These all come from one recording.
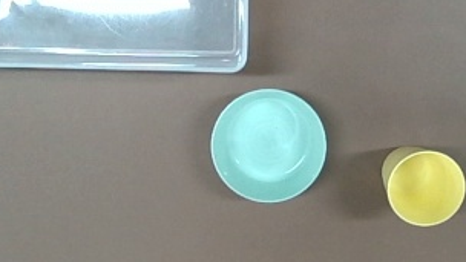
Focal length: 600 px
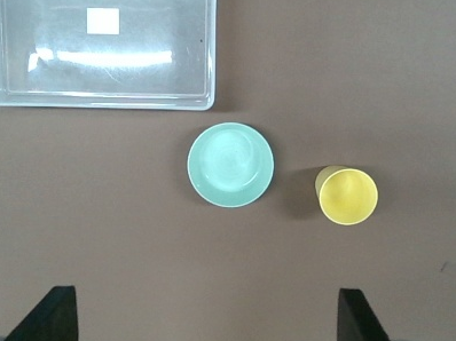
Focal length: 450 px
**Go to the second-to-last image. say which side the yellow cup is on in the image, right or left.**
right

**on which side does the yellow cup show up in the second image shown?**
right

